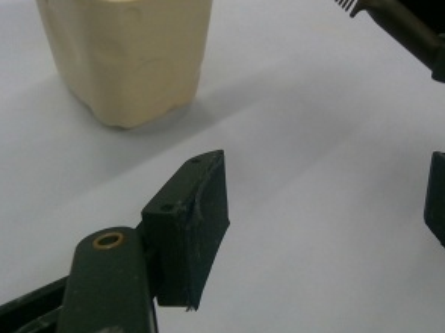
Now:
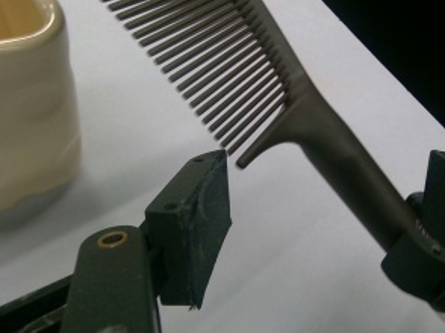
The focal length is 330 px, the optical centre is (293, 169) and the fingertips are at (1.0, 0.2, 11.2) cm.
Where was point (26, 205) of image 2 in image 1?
[169, 115]
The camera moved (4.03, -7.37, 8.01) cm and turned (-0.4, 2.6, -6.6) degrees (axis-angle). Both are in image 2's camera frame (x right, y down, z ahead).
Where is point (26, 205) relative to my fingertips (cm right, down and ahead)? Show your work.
In image 1: (169, 115)
Lens distortion: small
Without the rotation = (169, 115) rotated by (0.4, -2.6, 6.6) degrees = (159, 97)
Parallax in x = 159 − 26 = 133 px
Pixels from centre = 159 − 293 = -134 px
Depth = (focal length × move right − pixels from centre × move ahead) / parallax = (330 × 4.03 − (-134) × 8.01) / 133 = (1329.9 − (-1073.34)) / 133 = 2403.24 / 133 = 18.1 cm
Right of the camera ≈ -14.9 cm
Down from the camera ≈ 2.0 cm
Offset = (right, down, depth) − fingertips = (-14.9, 2.0, 18.1) − (1.0, 0.2, 11.2) = (-15.9, 1.8, 6.9) cm
Would closing now pinch that exact spot? no
